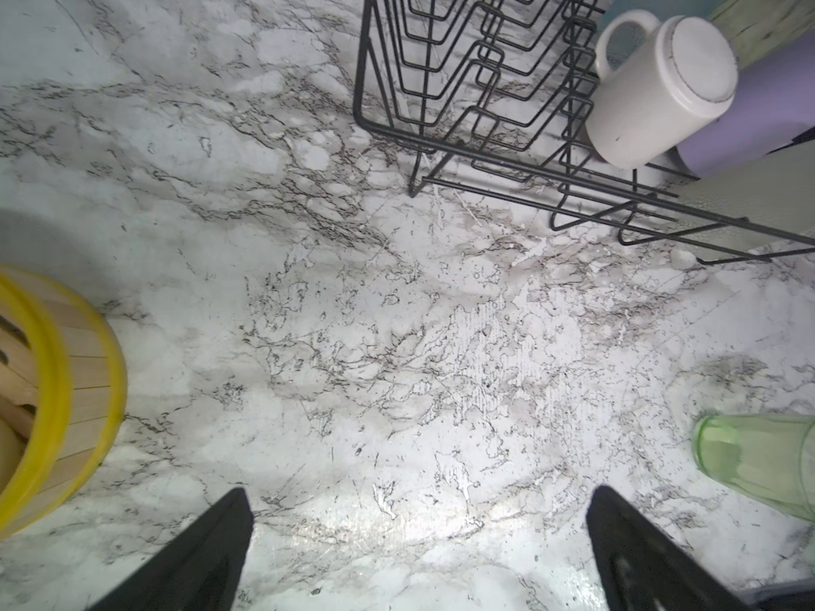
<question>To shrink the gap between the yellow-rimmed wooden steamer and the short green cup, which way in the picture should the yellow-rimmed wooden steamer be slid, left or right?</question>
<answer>right</answer>
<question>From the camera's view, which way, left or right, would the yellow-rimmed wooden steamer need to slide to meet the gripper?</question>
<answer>right</answer>
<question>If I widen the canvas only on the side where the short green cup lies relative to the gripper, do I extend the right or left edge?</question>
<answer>right</answer>
